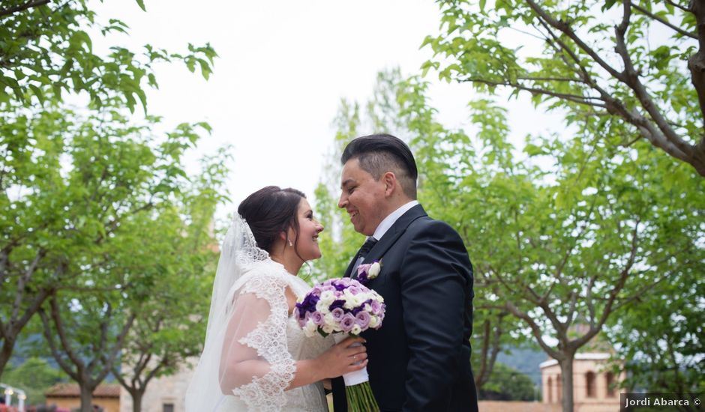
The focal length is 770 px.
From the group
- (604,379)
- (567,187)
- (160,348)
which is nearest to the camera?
(567,187)

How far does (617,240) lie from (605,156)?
3046mm

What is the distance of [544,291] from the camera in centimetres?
1633

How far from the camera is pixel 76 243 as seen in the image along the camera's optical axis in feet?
39.5

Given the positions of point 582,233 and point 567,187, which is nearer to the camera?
point 567,187

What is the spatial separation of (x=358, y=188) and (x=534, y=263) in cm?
1129

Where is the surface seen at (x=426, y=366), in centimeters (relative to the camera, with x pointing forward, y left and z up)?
(320, -31, -67)

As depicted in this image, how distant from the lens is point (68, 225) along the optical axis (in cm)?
1241

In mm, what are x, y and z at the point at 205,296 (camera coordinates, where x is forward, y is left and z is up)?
(21031, 4047, -2482)

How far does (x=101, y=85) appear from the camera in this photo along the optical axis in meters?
6.09

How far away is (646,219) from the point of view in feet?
44.0

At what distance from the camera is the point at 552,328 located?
21.1 metres

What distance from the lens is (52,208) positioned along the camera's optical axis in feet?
38.4

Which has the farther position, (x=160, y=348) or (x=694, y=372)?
(x=160, y=348)

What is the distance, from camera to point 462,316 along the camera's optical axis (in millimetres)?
3346

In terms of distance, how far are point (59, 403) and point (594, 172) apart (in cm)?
5659

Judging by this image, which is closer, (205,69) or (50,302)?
(205,69)

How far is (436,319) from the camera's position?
3.27 m

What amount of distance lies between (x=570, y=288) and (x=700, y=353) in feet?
10.9

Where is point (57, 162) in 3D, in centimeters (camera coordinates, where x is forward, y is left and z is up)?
(1346, 519, 76)

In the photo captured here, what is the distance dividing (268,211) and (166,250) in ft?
40.0

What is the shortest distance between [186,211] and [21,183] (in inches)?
344

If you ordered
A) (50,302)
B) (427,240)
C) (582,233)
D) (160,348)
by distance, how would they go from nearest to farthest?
(427,240)
(582,233)
(50,302)
(160,348)
